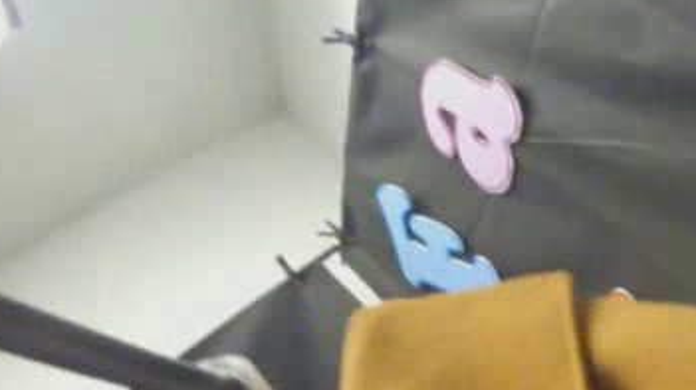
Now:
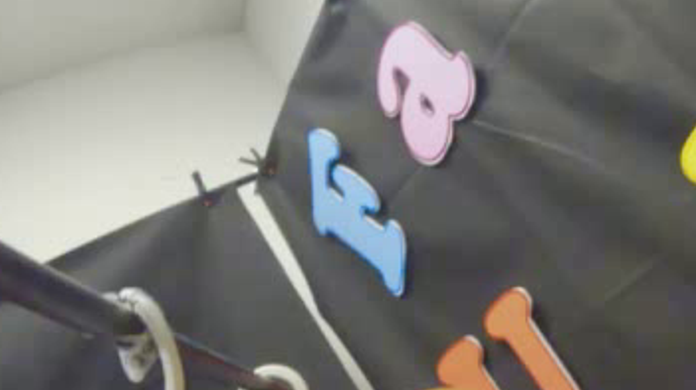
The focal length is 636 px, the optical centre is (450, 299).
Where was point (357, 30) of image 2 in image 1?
[392, 82]
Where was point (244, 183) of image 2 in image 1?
[329, 255]
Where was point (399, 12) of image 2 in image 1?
[425, 54]
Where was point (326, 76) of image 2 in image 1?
[376, 133]
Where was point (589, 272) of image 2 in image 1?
[681, 255]
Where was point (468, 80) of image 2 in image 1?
[511, 101]
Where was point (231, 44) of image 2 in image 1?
[278, 127]
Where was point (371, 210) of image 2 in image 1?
[456, 251]
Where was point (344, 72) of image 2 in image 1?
[391, 125]
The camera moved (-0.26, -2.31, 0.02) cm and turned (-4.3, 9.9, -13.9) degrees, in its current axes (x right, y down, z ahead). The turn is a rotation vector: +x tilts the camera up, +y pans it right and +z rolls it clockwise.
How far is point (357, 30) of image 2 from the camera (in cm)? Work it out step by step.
In image 1: (392, 82)
Lens distortion: too large to triangulate
Depth by eye ≈ 102.7 cm
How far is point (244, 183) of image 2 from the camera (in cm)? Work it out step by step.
In image 1: (329, 255)
Lens distortion: too large to triangulate
Depth by eye ≈ 144.9 cm
